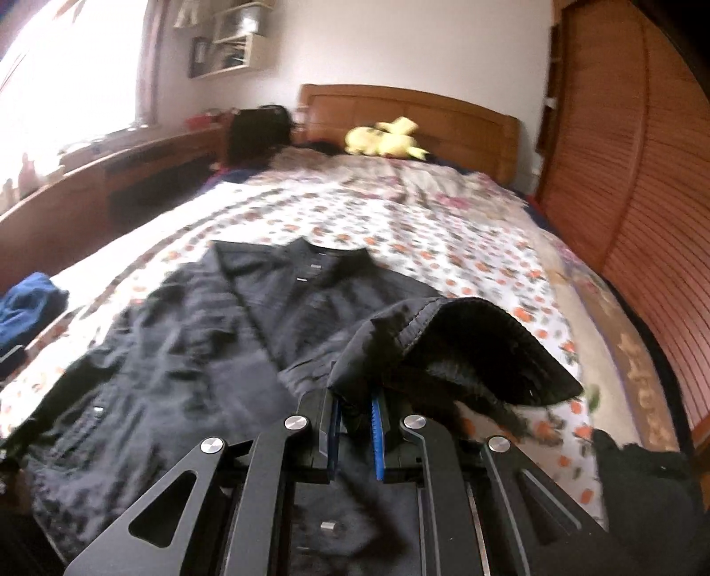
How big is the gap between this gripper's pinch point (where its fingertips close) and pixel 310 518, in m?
0.146

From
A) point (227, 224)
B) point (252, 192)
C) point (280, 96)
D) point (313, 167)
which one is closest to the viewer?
point (227, 224)

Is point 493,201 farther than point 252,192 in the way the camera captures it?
Yes

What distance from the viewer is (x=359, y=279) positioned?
477mm

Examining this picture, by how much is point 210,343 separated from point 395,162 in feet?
4.409

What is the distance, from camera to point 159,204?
114.5 cm

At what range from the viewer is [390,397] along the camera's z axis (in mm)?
91

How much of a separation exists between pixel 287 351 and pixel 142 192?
4.550ft

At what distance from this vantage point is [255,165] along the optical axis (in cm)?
119.7

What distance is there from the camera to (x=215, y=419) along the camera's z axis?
0.235 metres

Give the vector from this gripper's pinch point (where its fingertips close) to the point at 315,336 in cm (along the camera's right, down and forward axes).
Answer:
(-5.6, 1.3, 24.0)

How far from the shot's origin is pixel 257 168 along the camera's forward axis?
3.888 ft

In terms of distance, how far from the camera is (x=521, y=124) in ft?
4.249

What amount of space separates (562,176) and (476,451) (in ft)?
4.892

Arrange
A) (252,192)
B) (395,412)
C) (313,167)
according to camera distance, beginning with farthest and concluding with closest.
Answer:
(313,167) → (252,192) → (395,412)

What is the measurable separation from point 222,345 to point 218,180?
1007 millimetres

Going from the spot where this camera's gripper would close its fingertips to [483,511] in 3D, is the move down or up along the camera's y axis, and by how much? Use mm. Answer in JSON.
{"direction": "down", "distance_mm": 18}

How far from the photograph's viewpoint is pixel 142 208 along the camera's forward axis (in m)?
1.044

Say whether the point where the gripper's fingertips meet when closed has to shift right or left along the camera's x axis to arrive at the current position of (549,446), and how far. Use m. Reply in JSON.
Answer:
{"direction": "right", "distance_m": 0.244}

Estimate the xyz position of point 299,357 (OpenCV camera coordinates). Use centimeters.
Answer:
(-7.2, 7.2, 33.9)

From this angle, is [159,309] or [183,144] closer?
[159,309]

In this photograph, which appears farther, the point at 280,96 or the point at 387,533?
the point at 280,96

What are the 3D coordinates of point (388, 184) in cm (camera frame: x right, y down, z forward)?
(14.7, -53.0, 114.9)

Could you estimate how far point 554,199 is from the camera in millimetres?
1045

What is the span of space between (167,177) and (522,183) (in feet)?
7.424

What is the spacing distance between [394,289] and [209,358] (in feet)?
1.006

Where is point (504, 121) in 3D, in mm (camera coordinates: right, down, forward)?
(961, -1165, 1289)
